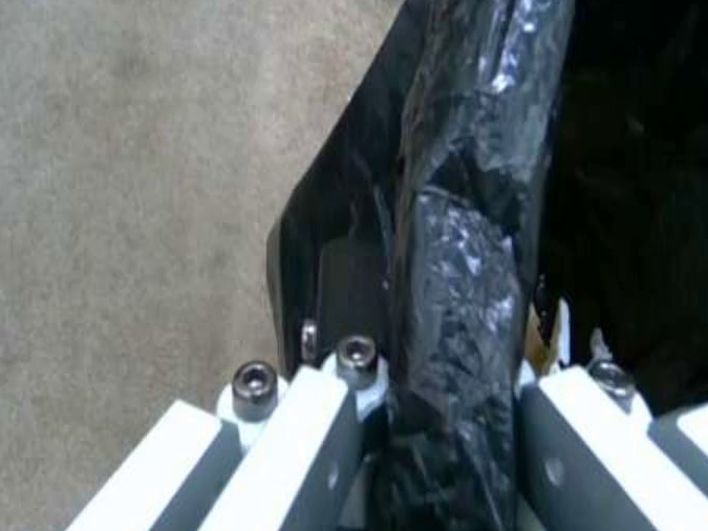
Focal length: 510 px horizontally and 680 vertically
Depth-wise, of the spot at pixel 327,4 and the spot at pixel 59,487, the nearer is the spot at pixel 59,487.
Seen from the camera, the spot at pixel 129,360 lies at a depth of 18.8 inches.
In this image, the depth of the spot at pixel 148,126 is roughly 21.4 inches.
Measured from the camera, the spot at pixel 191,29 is 23.2 inches away.
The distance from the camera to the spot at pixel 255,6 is 24.6 inches.
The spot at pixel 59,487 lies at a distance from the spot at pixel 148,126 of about 10.9 inches.
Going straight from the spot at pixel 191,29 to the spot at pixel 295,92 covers 5.3 inches.
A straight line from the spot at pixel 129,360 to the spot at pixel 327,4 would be 16.0 inches long.
